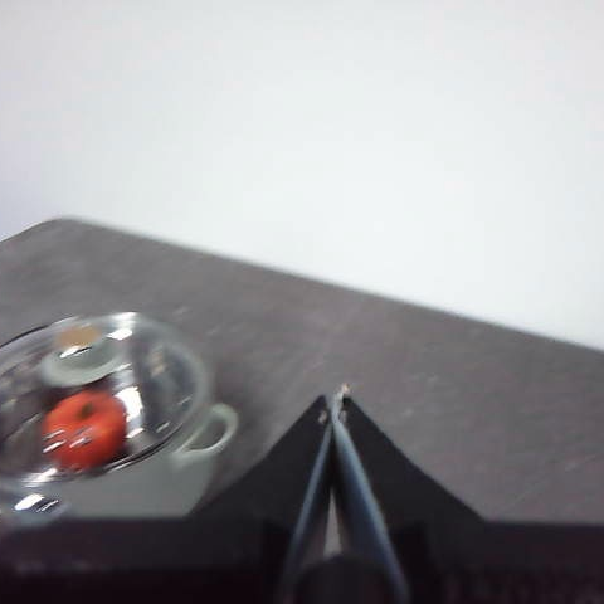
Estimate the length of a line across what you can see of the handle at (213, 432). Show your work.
Physical span ~ 7.2 cm
Edges: (186, 465), (233, 409)
Span in the image = sqrt((233 - 186)**2 + (465 - 409)**2) = 73 px
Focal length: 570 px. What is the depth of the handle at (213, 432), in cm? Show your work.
Depth = focal length * physical span / span in the image = 570 * 7.2 / 73 = 56.2 cm
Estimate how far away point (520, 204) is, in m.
0.835
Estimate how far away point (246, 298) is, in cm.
96.2
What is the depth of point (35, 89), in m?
1.024
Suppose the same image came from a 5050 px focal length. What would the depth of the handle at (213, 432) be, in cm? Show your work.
Depth = focal length * physical span / span in the image = 5050 * 7.2 / 73 = 498.1 cm
